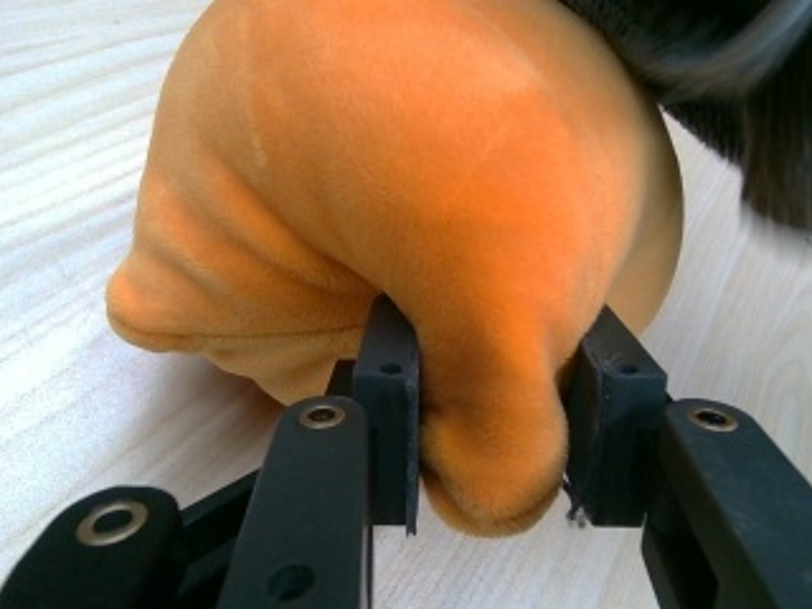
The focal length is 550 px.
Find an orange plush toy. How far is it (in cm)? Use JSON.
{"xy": [412, 148], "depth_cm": 7.1}
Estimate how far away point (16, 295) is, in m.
0.148
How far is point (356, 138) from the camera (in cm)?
7.2
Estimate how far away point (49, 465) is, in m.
0.129
